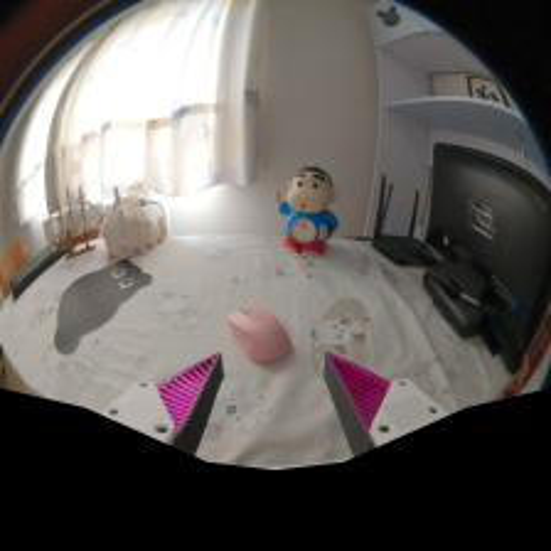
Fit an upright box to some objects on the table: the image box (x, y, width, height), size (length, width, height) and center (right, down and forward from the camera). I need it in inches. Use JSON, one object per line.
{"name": "pink computer mouse", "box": [226, 307, 67, 57], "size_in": [3.4, 2.2, 1.5], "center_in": [-0.9, 3.2, 11.5]}

